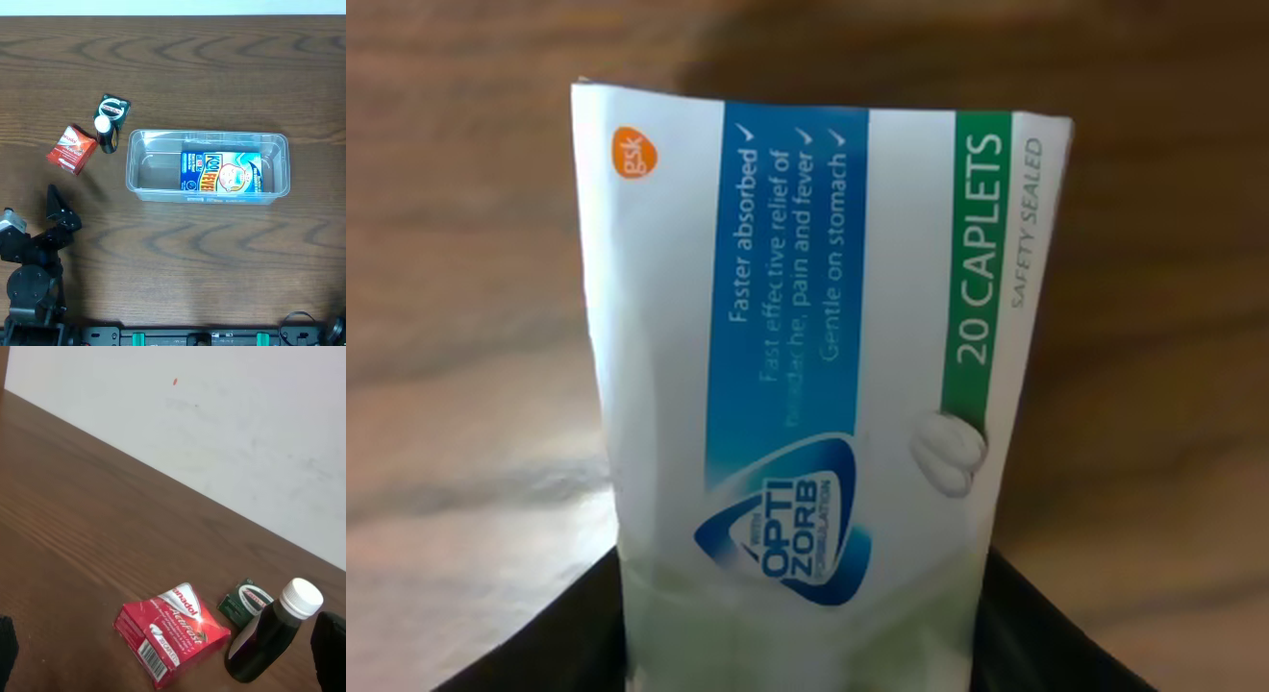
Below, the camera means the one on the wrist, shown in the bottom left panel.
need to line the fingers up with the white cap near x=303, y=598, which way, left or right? Right!
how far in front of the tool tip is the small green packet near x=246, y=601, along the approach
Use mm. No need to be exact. Still 212 millimeters.
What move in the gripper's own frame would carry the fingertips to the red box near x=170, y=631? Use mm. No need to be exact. 12 millimeters right, 132 millimeters down and 129 millimeters forward in the hand's frame.
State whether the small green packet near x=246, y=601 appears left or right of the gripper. Right!
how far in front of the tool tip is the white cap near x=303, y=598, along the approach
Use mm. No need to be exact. Around 132 millimeters forward.
